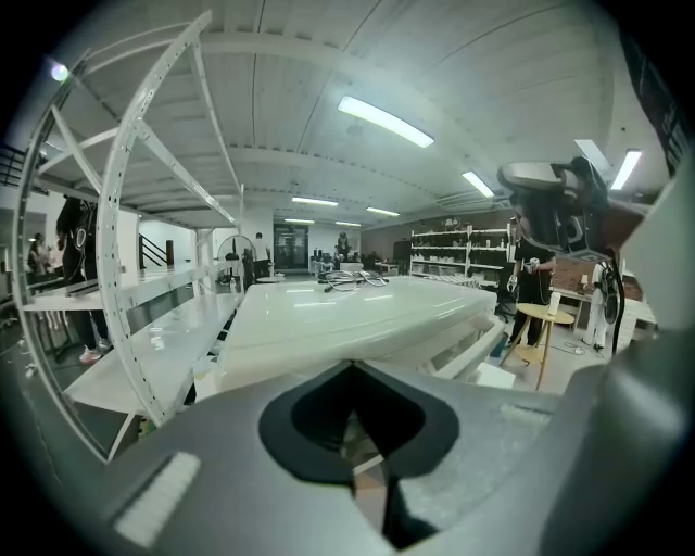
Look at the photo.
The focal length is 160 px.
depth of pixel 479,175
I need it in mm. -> 2429
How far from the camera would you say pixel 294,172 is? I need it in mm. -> 3058
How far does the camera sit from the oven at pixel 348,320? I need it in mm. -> 140
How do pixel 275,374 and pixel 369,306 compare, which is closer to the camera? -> pixel 275,374
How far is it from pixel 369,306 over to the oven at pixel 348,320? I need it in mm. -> 41
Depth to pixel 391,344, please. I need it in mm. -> 124
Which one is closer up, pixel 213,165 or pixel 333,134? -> pixel 213,165
